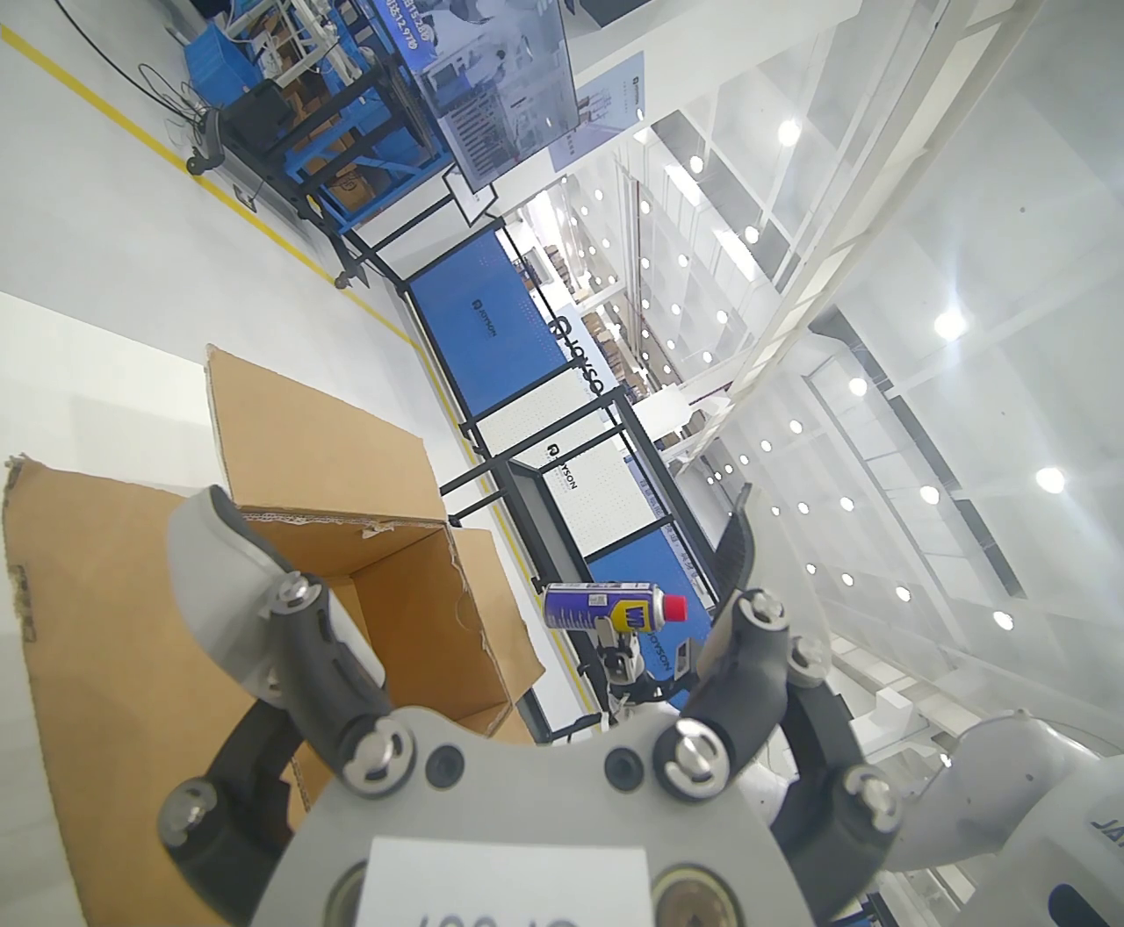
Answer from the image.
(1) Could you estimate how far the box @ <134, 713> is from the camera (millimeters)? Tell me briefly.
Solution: From the lens, the box @ <134, 713> is about 147 millimeters away.
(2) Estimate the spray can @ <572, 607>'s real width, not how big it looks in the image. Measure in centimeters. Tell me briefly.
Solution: Edge to edge, the spray can @ <572, 607> spans 6.0 centimeters.
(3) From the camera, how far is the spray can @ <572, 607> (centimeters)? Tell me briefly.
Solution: The spray can @ <572, 607> lies at roughly 58.4 centimeters from the camera.
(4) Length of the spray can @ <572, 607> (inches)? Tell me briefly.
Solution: Physically, the spray can @ <572, 607> is about 7.6 inches in length.
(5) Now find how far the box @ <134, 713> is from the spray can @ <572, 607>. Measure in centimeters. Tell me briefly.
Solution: Measured point to point, the spray can @ <572, 607> and the box @ <134, 713> are 49.1 centimeters apart.
